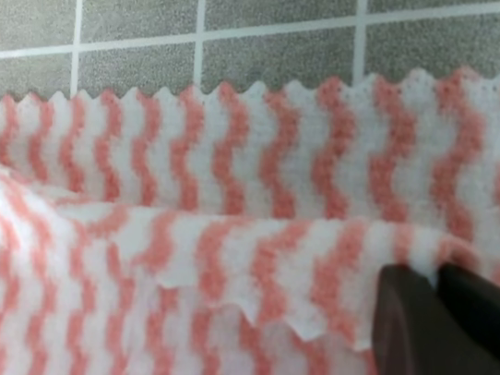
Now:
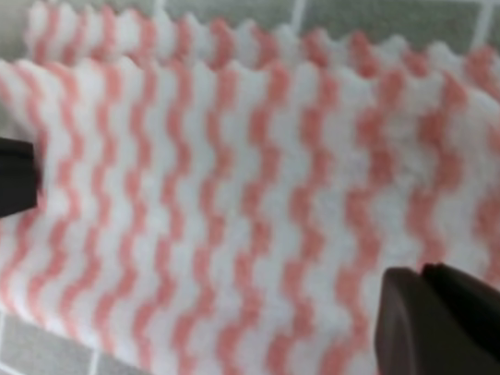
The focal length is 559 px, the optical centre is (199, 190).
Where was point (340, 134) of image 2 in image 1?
[251, 164]
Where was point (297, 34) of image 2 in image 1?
[200, 81]
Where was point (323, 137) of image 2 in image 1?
[236, 170]
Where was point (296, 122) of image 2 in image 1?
[209, 160]
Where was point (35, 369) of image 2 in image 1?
out of view
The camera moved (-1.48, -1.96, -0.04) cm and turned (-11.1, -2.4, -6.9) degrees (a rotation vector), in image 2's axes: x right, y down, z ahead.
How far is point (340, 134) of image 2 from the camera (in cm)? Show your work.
Same point in image 1: (251, 164)
Lens distortion: small
Without the rotation = (251, 164) rotated by (11.1, 2.4, 6.9) degrees = (286, 61)
Disparity in y = 61 - 134 = -73 px
Pixels from centre = 61 - 190 = -129 px
Depth = (focal length * move down - pixels from centre * move ahead) / disparity = (559 * (-1.96) - (-129) * (-0.04)) / (-73) = (-1095.64 - 5.16) / (-73) = -1100.8 / (-73) = 15.1 cm
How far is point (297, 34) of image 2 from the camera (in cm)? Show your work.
Same point in image 1: (200, 81)
Lens distortion: small
Without the rotation = (200, 81) rotated by (11.1, 2.4, 6.9) degrees = (245, -35)
Disparity in y = -35 - 34 = -69 px
Pixels from centre = -35 - 190 = -225 px
Depth = (focal length * move down - pixels from centre * move ahead) / disparity = (559 * (-1.96) - (-225) * (-0.04)) / (-69) = (-1095.64 - 9) / (-69) = -1104.64 / (-69) = 16.0 cm
